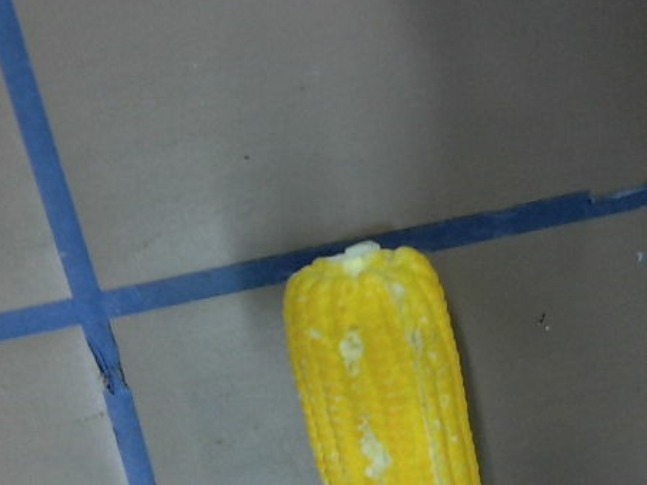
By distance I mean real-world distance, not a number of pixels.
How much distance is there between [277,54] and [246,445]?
0.447 feet

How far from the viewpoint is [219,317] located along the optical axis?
0.758 feet

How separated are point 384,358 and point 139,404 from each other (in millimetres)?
103

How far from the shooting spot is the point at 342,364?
0.18m

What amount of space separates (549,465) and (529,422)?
0.02 metres

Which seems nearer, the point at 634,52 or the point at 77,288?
the point at 634,52

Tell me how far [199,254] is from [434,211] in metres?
0.08

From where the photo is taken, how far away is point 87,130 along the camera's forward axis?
223 mm

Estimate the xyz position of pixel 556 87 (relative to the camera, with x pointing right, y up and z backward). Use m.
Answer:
(0.076, 0.050, -0.213)

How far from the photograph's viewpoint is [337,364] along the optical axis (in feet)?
0.60

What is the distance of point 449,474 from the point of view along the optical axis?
0.622 feet

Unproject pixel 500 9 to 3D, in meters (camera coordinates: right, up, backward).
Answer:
(0.056, 0.074, -0.211)

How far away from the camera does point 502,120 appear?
0.22m

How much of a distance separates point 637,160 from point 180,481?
0.20 meters

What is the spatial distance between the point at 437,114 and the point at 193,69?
3.16 inches

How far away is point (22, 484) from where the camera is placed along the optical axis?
0.24 metres

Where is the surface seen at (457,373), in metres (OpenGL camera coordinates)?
(0.041, -0.040, -0.197)

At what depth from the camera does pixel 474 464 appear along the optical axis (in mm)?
205

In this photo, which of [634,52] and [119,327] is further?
[119,327]

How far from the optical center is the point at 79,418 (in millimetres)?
239
